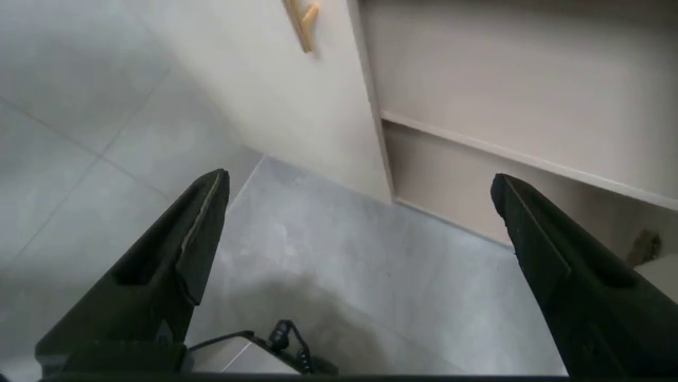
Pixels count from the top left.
How far off is the spot at 204,58 from the spot at 604,209?
(a) 711 mm
(b) 1144 mm
Answer: a
Work out how far the spot at 515,365 is from the camera's viewpoint.
(a) 648 mm
(b) 388 mm
Answer: a
In this picture, how far from the camera is the spot at 46,96?
(a) 333 mm
(b) 499 mm
Answer: b
Would you say the spot at 604,209 lies more than 1000 mm from where the camera is?
(a) No
(b) Yes
Answer: a
Find the real distance, not the image one, between the spot at 644,81 and the spot at 652,135.
(a) 44 mm
(b) 26 mm
(c) 76 mm
Answer: c
